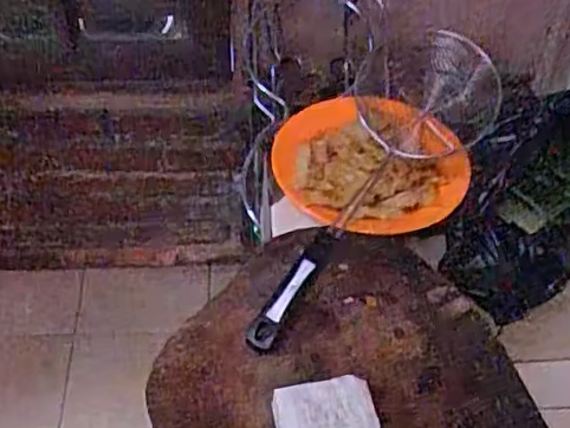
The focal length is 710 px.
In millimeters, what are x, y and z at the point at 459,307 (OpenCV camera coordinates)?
(164, 88, 663)

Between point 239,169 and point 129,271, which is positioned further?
point 129,271

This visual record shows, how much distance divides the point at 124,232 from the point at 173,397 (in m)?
1.008

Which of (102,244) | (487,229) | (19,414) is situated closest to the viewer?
(487,229)

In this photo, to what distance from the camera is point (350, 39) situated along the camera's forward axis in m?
1.254

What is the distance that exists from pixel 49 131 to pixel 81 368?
19.35 inches

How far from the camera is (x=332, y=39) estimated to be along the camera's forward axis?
124.7cm

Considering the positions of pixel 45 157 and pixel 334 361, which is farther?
pixel 45 157

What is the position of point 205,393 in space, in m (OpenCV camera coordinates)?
(-0.067, 0.150, 0.589)

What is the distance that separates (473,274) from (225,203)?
83.0 centimetres

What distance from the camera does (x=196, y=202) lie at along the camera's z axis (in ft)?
4.929

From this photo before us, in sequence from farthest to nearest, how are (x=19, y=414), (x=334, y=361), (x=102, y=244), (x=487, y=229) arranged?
(x=102, y=244) > (x=19, y=414) > (x=487, y=229) > (x=334, y=361)

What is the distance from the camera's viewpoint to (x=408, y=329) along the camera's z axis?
0.640 metres

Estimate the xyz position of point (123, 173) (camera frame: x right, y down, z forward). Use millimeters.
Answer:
(-328, -82, 1460)

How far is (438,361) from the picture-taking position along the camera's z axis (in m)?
0.619

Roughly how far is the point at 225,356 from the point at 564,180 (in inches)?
15.37

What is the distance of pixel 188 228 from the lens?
155.2cm

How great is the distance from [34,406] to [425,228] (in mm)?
1031

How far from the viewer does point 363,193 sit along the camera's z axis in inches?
28.38

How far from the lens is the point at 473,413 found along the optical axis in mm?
587

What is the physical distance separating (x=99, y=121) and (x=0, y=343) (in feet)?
1.760

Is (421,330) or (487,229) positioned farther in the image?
(487,229)

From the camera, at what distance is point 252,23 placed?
1.228 metres
